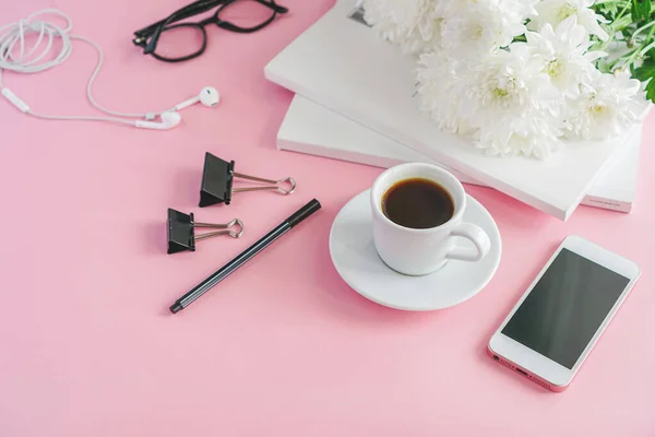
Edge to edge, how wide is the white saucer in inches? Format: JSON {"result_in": 4.8}
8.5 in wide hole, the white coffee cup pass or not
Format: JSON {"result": true}
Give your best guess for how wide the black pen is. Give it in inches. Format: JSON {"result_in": 0.3}
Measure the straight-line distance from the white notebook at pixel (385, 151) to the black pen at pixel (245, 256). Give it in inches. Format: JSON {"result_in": 6.0}
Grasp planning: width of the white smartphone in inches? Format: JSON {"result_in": 2.5}
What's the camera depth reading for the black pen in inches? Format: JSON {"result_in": 31.8}
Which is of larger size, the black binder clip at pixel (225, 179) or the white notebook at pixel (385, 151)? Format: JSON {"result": "white notebook"}
